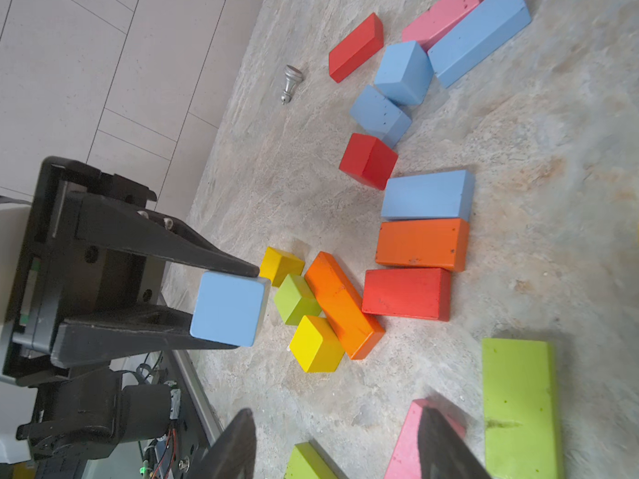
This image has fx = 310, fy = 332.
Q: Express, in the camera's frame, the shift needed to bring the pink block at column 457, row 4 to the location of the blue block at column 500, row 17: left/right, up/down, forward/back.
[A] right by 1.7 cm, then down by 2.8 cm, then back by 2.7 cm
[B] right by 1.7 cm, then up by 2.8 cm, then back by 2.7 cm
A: A
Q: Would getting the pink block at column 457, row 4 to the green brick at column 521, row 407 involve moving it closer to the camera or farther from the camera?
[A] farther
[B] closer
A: B
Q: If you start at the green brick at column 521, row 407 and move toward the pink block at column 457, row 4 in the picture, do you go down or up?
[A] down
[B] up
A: B
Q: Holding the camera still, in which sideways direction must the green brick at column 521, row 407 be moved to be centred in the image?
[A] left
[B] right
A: A
